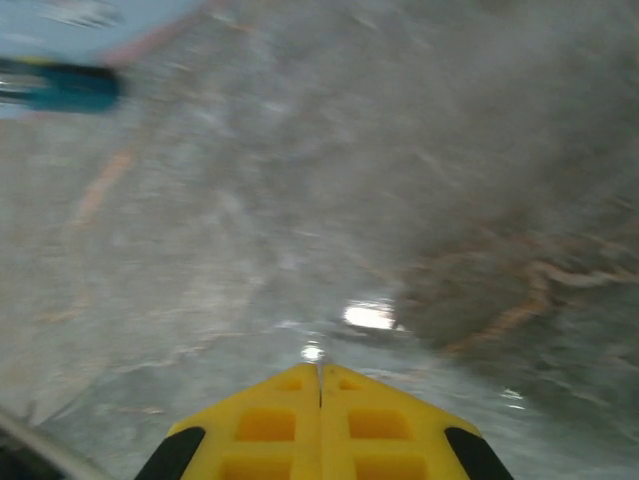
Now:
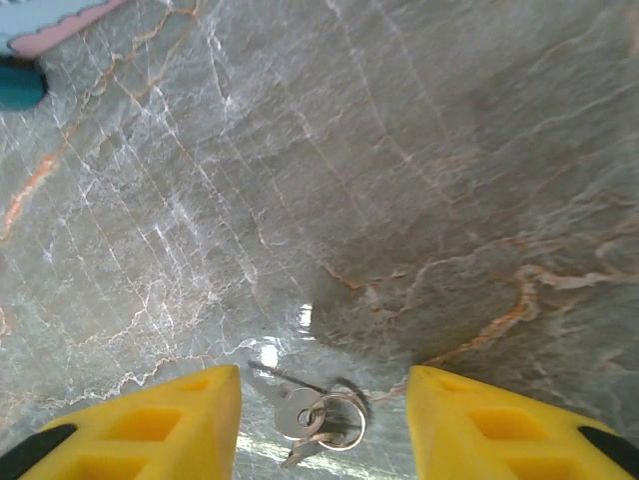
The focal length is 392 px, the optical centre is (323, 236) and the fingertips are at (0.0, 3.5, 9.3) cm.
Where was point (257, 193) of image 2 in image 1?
[297, 189]
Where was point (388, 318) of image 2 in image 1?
[410, 306]
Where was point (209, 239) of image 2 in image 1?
[254, 229]
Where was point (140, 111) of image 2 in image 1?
[198, 114]
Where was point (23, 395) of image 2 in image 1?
[95, 360]
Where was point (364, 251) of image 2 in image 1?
[390, 244]
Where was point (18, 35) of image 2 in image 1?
[98, 49]
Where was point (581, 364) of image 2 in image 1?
[588, 358]
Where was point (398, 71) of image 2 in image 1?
[422, 80]
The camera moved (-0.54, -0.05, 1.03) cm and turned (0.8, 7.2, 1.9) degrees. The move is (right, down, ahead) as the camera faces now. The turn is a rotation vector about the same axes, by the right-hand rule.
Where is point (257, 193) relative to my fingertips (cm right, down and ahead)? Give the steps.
In image 1: (297, 189)
Lens distortion: small
Corrected for the turn = (297, 189) rotated by (-0.8, -7.2, -1.9) degrees = (245, 196)
Disparity in x = 245 - 257 = -12 px
Pixels from centre = 245 - 323 = -78 px
Depth = (focal length * move right - pixels from centre * move ahead) / disparity = (392 * (-0.54) - (-78) * 1.03) / (-12) = (-211.68 - (-80.34)) / (-12) = -131.34 / (-12) = 10.9 cm
Right of the camera = (x - centre x) * depth / focal length = (257 - 323) * 10.9 / 392 = -1.8 cm
Down from the camera = (y - centre y) * depth / focal length = (193 - 236) * 10.9 / 392 = -1.2 cm
Offset = (right, down, depth) - fingertips = (-1.8, -1.2, 10.9) - (0.0, 3.5, 9.3) = (-1.8, -4.7, 1.6) cm
If I closed now, would that point be between the fingertips? no
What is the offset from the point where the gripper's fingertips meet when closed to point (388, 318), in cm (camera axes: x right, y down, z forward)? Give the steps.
In image 1: (410, 306)
Lens distortion: small
Corrected for the turn = (410, 306) rotated by (-0.8, -7.2, -1.9) degrees = (362, 308)
Disparity in x = 362 - 388 = -26 px
Pixels from centre = 362 - 323 = 39 px
Depth = (focal length * move right - pixels from centre * move ahead) / disparity = (392 * (-0.54) - 39 * 1.03) / (-26) = (-211.68 - 40.17) / (-26) = -251.85 / (-26) = 9.7 cm
Right of the camera = (x - centre x) * depth / focal length = (388 - 323) * 9.7 / 392 = 1.6 cm
Down from the camera = (y - centre y) * depth / focal length = (318 - 236) * 9.7 / 392 = 2.0 cm
Offset = (right, down, depth) - fingertips = (1.6, 2.0, 9.7) - (0.0, 3.5, 9.3) = (1.6, -1.5, 0.4) cm
If I closed now, would that point be between the fingertips? maybe
